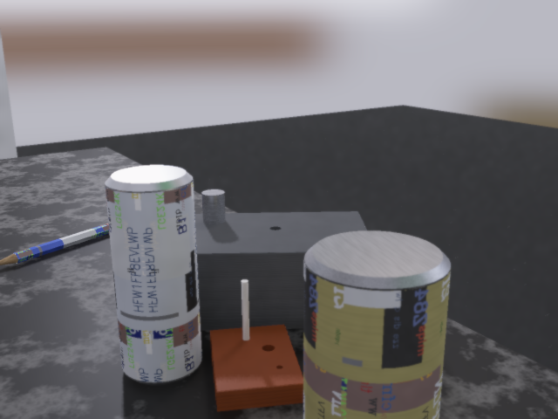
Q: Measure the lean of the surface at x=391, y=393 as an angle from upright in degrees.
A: 0
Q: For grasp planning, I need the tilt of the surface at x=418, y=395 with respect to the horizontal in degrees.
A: 90
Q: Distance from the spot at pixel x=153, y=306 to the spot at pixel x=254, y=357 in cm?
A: 7.6
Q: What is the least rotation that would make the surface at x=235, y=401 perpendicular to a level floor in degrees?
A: 0
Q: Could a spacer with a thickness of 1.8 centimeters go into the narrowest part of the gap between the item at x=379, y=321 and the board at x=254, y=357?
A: no
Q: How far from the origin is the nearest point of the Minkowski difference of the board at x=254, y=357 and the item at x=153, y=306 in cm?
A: 0.7
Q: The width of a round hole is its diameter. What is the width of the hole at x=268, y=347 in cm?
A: 0.9
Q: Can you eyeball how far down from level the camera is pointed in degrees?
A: 17
